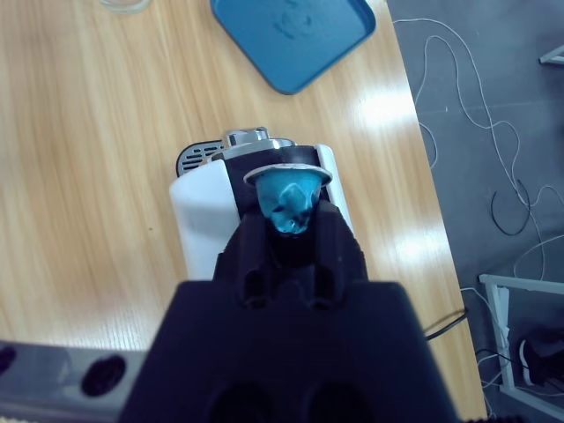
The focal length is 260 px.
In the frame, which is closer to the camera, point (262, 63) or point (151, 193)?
point (151, 193)

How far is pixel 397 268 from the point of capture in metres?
0.419

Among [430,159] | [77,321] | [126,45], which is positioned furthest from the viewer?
[430,159]

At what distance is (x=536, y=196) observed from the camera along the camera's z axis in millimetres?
1841

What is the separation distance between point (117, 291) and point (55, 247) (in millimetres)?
75

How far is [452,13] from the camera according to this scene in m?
1.675

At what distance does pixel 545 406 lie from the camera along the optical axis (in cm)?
134.9

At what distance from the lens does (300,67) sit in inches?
15.00

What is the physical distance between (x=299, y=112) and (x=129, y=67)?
0.216 metres

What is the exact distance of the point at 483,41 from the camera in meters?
1.769

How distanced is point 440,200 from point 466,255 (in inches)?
14.66

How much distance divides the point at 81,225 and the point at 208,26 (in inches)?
11.45

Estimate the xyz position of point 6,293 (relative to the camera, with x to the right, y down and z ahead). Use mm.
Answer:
(-279, 69, 248)

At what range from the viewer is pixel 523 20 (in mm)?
1986

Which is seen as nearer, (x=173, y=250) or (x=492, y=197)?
(x=173, y=250)

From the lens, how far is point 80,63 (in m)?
0.286

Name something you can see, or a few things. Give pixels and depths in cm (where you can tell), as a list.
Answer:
- capsule (290, 196)
- machine (198, 207): 12.6 cm

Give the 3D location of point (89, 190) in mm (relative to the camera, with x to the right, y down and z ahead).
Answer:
(-215, -35, 281)
